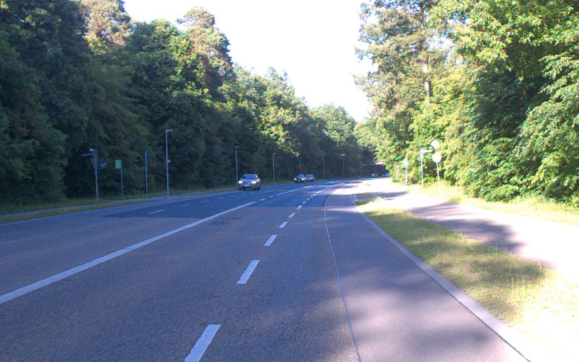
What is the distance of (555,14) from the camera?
85.3 ft

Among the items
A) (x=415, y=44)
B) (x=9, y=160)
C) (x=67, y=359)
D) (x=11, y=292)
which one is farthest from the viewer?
(x=415, y=44)

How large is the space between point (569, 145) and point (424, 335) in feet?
71.0

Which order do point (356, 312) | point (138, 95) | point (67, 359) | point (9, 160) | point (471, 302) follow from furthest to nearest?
1. point (138, 95)
2. point (9, 160)
3. point (471, 302)
4. point (356, 312)
5. point (67, 359)

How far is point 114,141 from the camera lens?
59.5 m

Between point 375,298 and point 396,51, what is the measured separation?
64996 millimetres

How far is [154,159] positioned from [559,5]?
4568 centimetres

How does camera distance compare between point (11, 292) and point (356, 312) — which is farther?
point (11, 292)

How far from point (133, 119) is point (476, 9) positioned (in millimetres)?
39454

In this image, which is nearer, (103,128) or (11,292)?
(11,292)

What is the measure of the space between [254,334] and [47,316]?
2.52 metres

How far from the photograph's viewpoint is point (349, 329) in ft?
25.0

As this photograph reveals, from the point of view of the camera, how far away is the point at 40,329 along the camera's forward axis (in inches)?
299

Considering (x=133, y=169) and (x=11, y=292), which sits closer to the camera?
(x=11, y=292)

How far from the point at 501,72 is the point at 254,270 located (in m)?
20.2

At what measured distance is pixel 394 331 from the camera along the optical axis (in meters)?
7.49

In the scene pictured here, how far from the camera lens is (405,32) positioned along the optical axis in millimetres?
72901

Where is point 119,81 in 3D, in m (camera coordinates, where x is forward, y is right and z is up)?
(57.65, -13.26, 7.40)

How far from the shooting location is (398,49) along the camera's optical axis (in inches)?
2751

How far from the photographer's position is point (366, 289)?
408 inches

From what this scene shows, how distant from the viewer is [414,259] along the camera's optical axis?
1447cm

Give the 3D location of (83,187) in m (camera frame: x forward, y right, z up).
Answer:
(57.82, -16.04, -0.46)

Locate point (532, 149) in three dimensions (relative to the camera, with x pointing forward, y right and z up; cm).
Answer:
(3030, 1017, 126)
